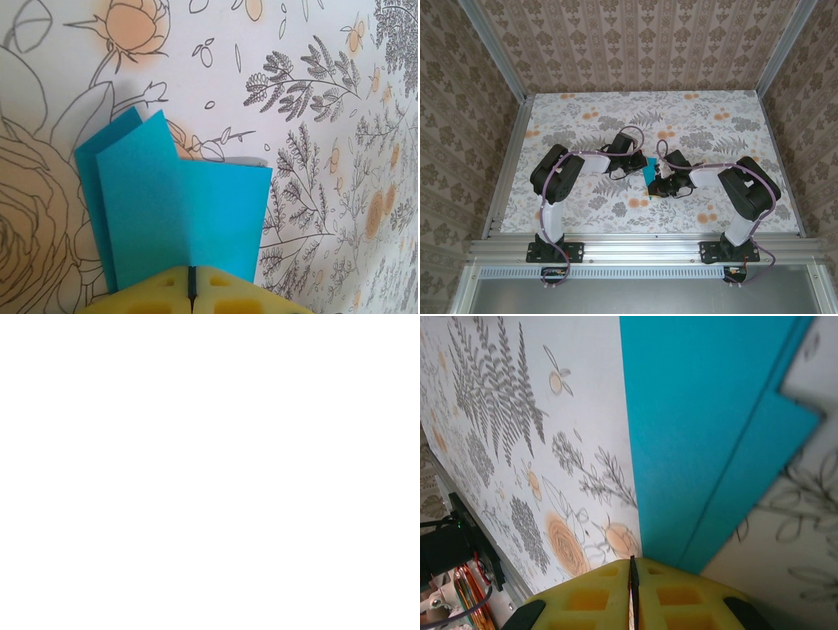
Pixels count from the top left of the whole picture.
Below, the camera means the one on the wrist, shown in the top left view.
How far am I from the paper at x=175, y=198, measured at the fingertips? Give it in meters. 0.03
